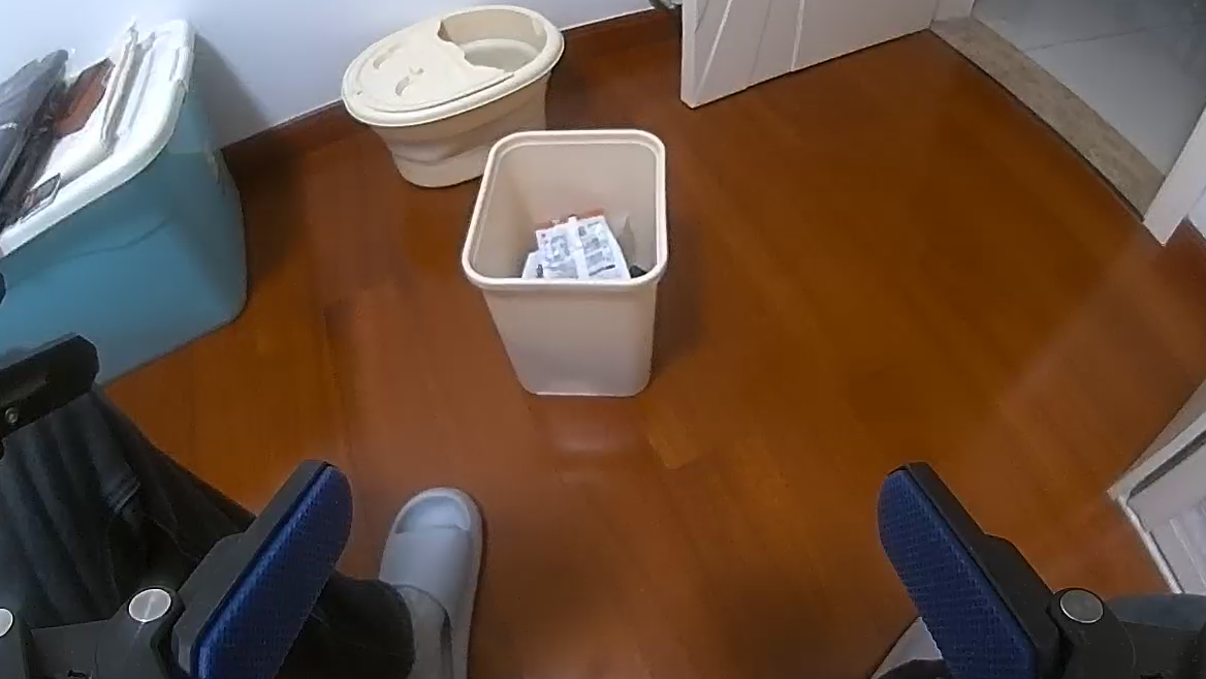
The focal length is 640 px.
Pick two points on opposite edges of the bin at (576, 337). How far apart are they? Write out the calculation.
Actual span ~ 31.7 cm
Edges: (564, 131), (564, 395)
Span in the image = 395 - 131 = 264 px
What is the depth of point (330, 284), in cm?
92.4
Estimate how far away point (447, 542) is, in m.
0.629
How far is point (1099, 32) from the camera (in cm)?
145.1
